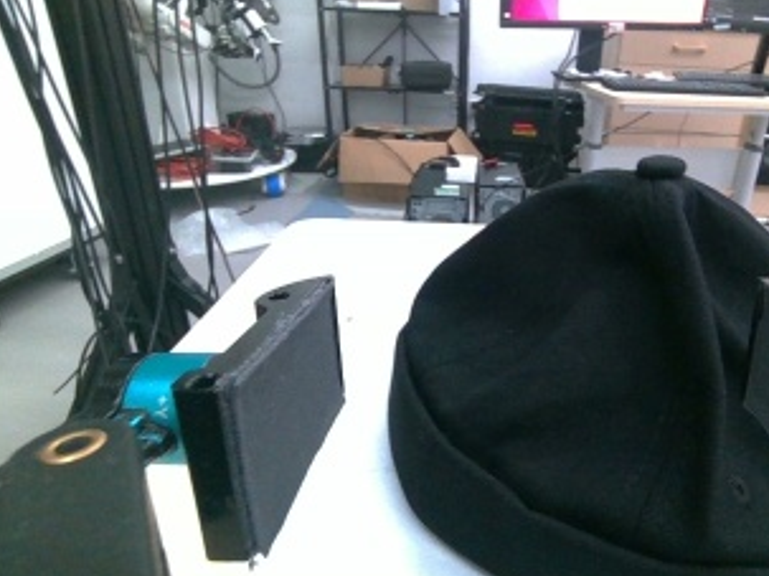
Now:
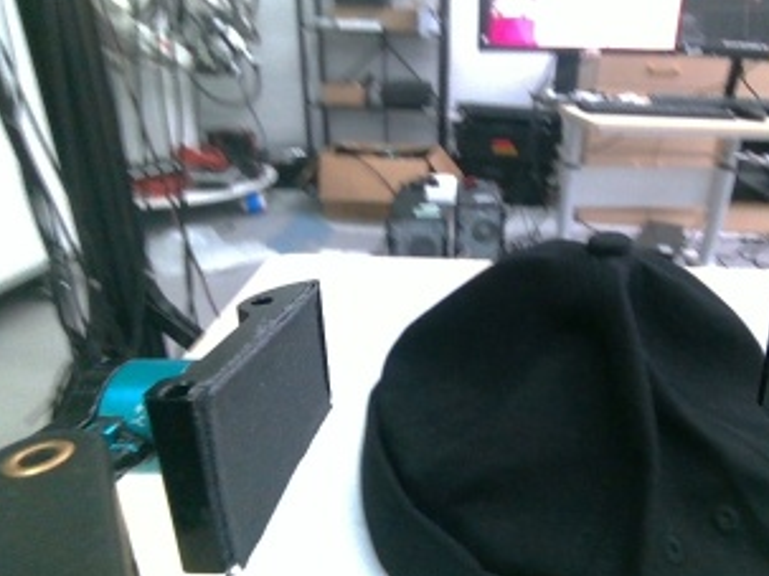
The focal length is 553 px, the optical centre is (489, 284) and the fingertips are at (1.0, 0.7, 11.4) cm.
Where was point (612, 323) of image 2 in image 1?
[668, 247]
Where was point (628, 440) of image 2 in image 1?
[687, 371]
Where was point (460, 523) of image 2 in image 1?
[502, 462]
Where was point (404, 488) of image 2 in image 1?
[439, 426]
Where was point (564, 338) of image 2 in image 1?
[611, 272]
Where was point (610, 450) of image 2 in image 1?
[667, 383]
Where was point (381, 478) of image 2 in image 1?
[413, 416]
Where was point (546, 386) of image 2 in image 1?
[593, 320]
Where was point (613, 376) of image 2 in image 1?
[669, 303]
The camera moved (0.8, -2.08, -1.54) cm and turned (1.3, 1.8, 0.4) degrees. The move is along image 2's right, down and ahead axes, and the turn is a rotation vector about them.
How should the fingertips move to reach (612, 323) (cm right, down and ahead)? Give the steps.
Match in image 1: (668, 247)
Lens distortion: small
Without the rotation = (668, 247) rotated by (-1.3, -1.8, -0.4) degrees = (649, 259)
Parallax in y = 259 − 323 = -64 px
Pixels from centre = 259 − 284 = -25 px
Depth = (focal length × move down − pixels from centre × move ahead) / parallax = (553 × (-2.08) − (-25) × (-1.54)) / (-64) = (-1150.24 − 38.5) / (-64) = -1188.74 / (-64) = 18.6 cm
Right of the camera = (x − centre x) × depth / focal length = (612 − 489) × 18.6 / 553 = 4.1 cm
Down from the camera = (y − centre y) × depth / focal length = (323 − 284) × 18.6 / 553 = 1.3 cm
Offset = (right, down, depth) − fingertips = (4.1, 1.3, 18.6) − (1.0, 0.7, 11.4) = (3.1, 0.6, 7.2) cm
Would the fingertips close on that exact spot? no
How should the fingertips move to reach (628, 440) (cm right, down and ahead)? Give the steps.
Match in image 1: (687, 371)
Lens distortion: small
Without the rotation = (687, 371) rotated by (-1.3, -1.8, -0.4) degrees = (669, 382)
Parallax in y = 382 − 440 = -58 px
Pixels from centre = 382 − 284 = 98 px
Depth = (focal length × move down − pixels from centre × move ahead) / parallax = (553 × (-2.08) − 98 × (-1.54)) / (-58) = (-1150.24 − (-150.92)) / (-58) = -999.32 / (-58) = 17.2 cm
Right of the camera = (x − centre x) × depth / focal length = (628 − 489) × 17.2 / 553 = 4.3 cm
Down from the camera = (y − centre y) × depth / focal length = (440 − 284) × 17.2 / 553 = 4.9 cm
Offset = (right, down, depth) − fingertips = (4.3, 4.9, 17.2) − (1.0, 0.7, 11.4) = (3.3, 4.2, 5.8) cm
Would the fingertips close on that exact spot? no
